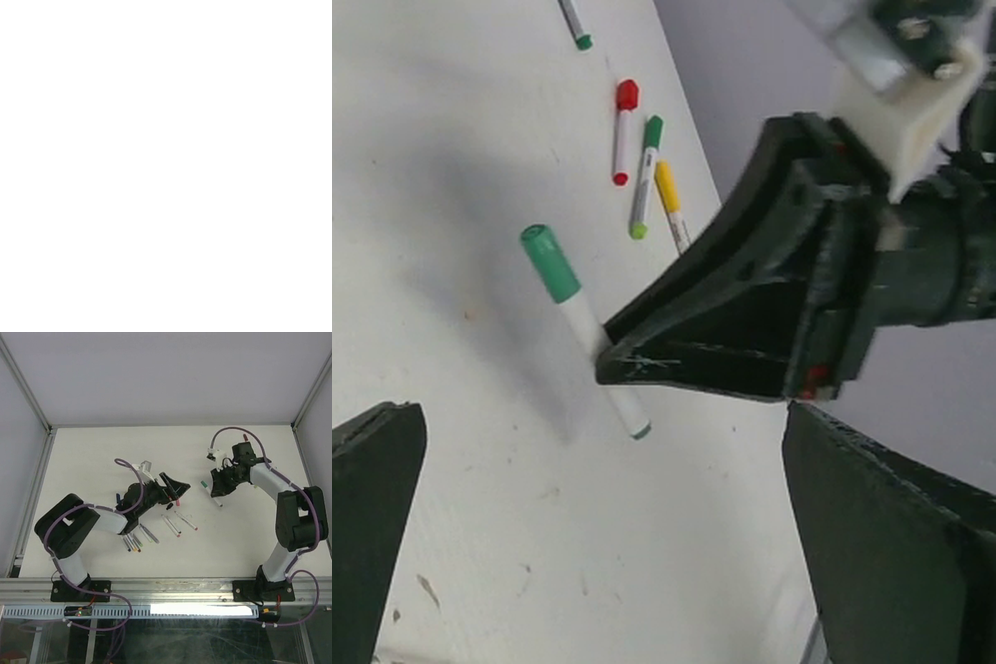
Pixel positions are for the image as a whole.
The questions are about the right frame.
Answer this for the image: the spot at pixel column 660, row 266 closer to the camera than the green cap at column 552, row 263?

nope

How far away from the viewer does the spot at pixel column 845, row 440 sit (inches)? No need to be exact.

5 inches

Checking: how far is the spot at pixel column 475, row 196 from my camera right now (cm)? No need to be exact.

32 centimetres

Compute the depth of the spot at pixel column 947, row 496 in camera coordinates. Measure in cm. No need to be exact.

9 centimetres

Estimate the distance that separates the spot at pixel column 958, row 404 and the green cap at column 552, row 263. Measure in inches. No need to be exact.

21 inches

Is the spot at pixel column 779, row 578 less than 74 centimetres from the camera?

yep

